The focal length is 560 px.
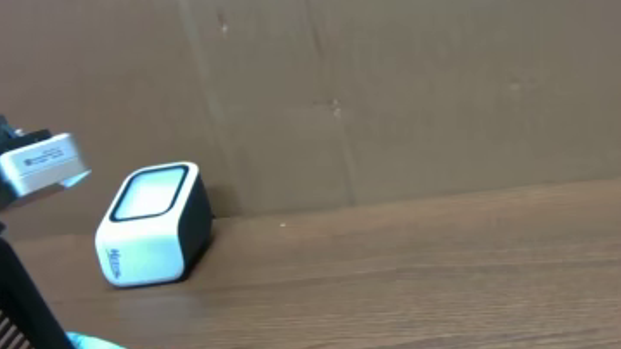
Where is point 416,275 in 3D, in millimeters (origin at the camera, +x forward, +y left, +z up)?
(483, -94, -89)

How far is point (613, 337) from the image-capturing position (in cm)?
34.3

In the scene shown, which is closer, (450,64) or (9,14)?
(450,64)

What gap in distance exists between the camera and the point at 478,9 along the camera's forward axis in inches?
21.54

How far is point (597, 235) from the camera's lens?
467 millimetres

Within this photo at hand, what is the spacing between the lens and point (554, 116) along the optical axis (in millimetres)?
561

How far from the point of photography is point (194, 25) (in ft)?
2.111

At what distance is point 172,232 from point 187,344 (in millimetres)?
132

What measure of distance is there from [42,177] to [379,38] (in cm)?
37.7

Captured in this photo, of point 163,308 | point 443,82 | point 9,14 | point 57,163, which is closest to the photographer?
point 57,163

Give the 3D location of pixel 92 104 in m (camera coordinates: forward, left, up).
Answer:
(0.727, 0.258, 0.083)

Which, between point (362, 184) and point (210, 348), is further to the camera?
point (362, 184)

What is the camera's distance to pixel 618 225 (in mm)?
473

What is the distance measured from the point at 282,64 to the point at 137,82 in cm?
18.1

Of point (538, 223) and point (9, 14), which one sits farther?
point (9, 14)

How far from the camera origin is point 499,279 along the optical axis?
44.4 centimetres

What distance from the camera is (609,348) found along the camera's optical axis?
336mm

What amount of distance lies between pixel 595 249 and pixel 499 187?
17.0cm

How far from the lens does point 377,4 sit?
0.575m

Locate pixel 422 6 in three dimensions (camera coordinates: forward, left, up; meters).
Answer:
(0.563, -0.114, 0.169)

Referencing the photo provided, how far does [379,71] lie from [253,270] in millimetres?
245

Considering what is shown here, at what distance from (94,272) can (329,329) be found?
1.103ft

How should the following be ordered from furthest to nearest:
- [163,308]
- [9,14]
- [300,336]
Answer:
[9,14]
[163,308]
[300,336]
